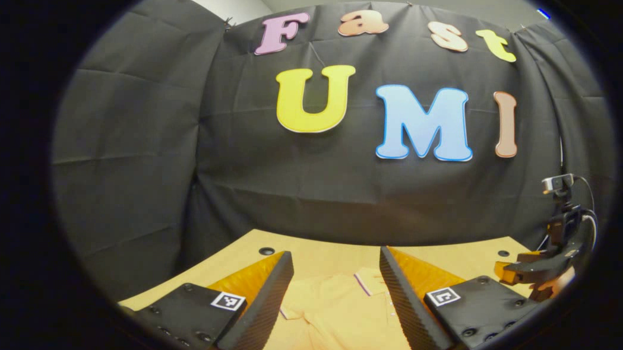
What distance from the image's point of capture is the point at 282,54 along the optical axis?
2.567 feet

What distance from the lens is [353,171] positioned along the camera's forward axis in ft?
2.304

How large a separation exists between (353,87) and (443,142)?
0.438 meters

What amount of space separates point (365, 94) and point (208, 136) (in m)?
0.839

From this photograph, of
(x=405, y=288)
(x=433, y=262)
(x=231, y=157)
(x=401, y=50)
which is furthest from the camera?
(x=231, y=157)

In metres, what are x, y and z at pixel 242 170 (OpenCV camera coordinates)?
(-0.329, -0.021, 0.862)

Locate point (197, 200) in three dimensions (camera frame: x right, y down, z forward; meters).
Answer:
(-0.685, 0.181, 0.980)

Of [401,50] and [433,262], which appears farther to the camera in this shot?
[401,50]

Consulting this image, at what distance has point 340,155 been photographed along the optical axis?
71.6 cm

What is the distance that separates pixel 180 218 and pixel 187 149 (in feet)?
1.408

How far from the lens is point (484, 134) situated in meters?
0.488

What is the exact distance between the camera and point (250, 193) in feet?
2.798

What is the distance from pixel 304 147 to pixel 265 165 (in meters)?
0.202

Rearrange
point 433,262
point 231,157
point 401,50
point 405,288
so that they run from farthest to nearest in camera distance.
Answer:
point 231,157, point 401,50, point 433,262, point 405,288

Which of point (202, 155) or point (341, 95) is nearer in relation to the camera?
point (341, 95)

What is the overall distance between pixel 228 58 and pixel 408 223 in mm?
1381

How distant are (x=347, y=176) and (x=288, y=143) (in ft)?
0.947

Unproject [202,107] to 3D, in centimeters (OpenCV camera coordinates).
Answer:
(-66.5, -43.7, 93.0)

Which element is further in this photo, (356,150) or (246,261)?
(356,150)

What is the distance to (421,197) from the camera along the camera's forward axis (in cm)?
61.8

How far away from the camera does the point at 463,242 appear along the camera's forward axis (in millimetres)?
562

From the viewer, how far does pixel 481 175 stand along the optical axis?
51.2 centimetres

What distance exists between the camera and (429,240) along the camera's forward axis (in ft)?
2.034
